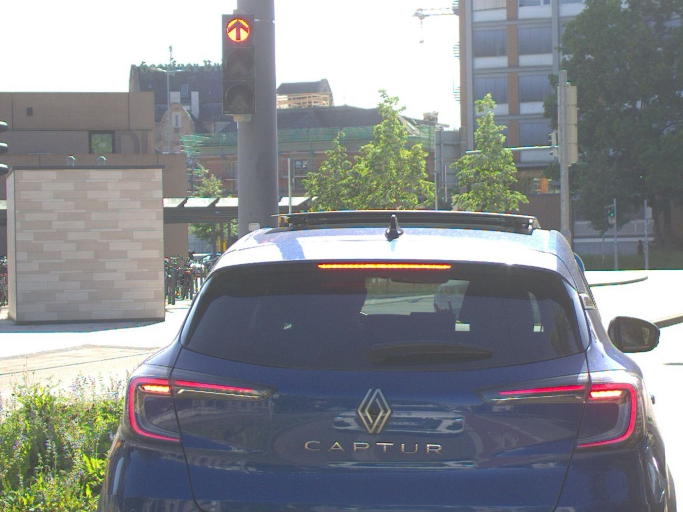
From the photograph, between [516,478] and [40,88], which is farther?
[40,88]

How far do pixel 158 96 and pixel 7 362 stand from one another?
4820cm

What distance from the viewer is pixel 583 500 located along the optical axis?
194 inches

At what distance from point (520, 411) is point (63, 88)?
66214 millimetres

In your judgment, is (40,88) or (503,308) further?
(40,88)

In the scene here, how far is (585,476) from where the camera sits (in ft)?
16.3

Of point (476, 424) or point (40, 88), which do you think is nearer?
point (476, 424)

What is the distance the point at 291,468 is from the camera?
498 cm

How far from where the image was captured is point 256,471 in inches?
198

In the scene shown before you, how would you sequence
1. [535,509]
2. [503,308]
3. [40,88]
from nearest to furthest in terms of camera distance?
1. [535,509]
2. [503,308]
3. [40,88]

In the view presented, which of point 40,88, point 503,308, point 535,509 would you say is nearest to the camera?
point 535,509

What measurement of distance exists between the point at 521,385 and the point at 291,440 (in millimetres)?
666

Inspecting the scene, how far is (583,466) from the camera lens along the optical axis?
498 centimetres

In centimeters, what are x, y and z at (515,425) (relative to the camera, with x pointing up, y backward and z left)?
(-47, -489, -49)

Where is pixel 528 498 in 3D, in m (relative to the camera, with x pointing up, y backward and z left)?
(-0.67, -4.89, -0.52)

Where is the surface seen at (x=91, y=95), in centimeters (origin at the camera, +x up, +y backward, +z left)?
(631, -7002, 990)

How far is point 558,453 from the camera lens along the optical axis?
4.97 m

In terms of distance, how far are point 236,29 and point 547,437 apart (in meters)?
9.48

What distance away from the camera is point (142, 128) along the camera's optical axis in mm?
70464

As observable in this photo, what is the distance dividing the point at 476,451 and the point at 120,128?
66444mm

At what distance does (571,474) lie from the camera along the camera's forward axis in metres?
4.98

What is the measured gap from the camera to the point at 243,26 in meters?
14.1

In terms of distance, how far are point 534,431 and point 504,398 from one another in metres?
0.13
